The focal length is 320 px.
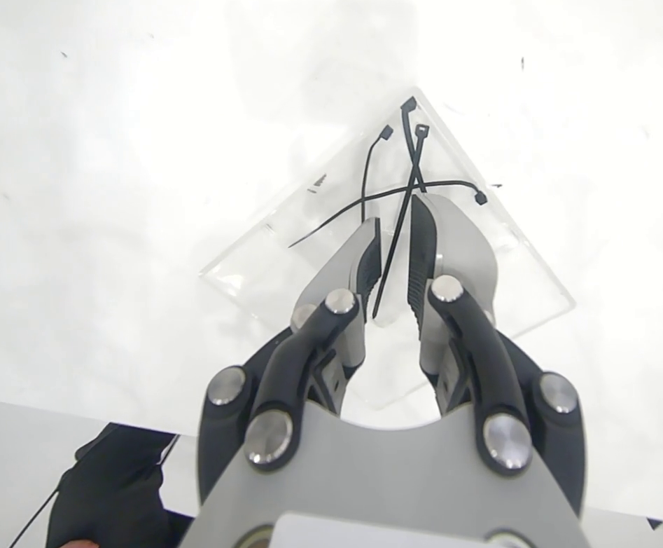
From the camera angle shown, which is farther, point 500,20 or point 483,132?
point 483,132

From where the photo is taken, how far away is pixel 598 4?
0.075m

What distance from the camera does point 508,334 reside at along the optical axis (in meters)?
0.167

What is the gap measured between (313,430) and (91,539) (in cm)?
82.8

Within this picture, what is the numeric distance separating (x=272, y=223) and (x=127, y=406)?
18.0 cm

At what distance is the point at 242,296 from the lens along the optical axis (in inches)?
7.11

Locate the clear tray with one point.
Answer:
(548, 291)

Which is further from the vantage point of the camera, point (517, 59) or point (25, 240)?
point (25, 240)

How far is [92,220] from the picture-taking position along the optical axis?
0.540ft

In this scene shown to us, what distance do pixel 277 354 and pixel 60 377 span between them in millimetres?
219

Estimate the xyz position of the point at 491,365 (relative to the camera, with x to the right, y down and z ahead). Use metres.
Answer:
(0.036, 0.020, 0.069)

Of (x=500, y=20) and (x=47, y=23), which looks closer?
(x=500, y=20)

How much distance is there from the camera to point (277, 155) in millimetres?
129

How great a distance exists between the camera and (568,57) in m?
0.085

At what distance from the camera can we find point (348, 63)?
0.103m

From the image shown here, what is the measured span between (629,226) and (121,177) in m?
0.227

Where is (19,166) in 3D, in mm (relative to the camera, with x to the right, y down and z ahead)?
(-129, -48, 153)

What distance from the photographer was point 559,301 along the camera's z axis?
148 mm
